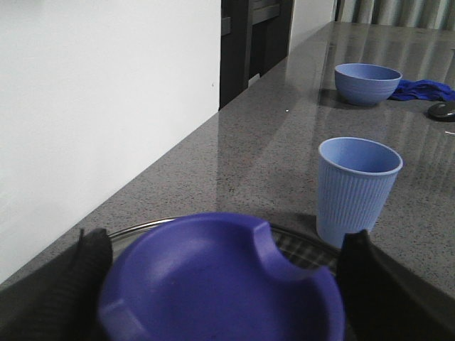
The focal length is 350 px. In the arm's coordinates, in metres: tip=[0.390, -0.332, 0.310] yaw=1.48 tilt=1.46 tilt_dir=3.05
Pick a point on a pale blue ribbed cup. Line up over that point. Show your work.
Pale blue ribbed cup: pixel (342, 197)
Where the gripper would land: (226, 256)
Error right in the image ≈ 0.122 m
Error up in the image ≈ 0.207 m
Image right, in the arm's axes = (cos(yaw), sin(yaw)) = (cos(1.48), sin(1.48)) = (0.091, 0.996)
Image up, in the arm's axes = (-sin(yaw), cos(yaw)) = (-0.996, 0.091)
Move = error right × image right + error up × image up = 0.122 × (0.091, 0.996) + 0.207 × (-0.996, 0.091) = (-0.195, 0.140) m
New position = tip + move = (0.390, -0.332) + (-0.195, 0.140) = (0.195, -0.192) m
Distance to move = √((-0.195)² + 0.140²) = 0.240 m
Lined up already (within 0.02 m)? 0.240 ≥ 0.02, so no
